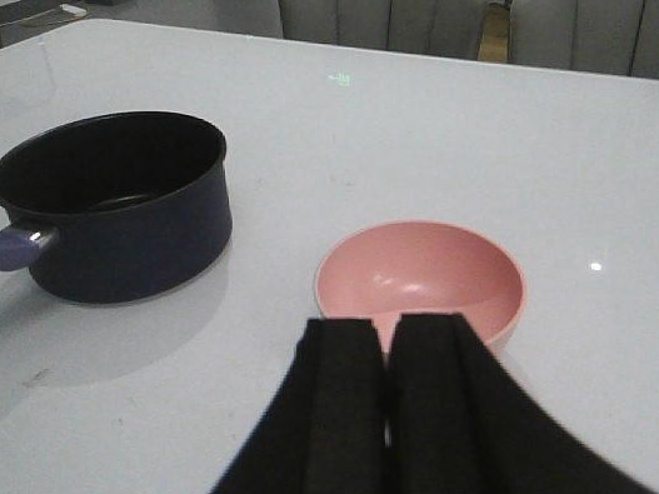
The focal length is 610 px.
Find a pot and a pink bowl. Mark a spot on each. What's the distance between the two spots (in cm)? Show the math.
Pot: at (151, 211), depth ~ 42.5 cm
Pink bowl: at (398, 268), depth ~ 45.3 cm
Gap in the image plane ~ 17.6 cm
Depth gap = 45.3 - 42.5 = 2.8 cm
Total distance = sqrt(gap in the image plane**2 + depth gap**2) = sqrt(17.6**2 + 2.8**2) = 17.8 cm
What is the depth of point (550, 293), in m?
0.467
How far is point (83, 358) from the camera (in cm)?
41.6
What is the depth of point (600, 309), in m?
0.450
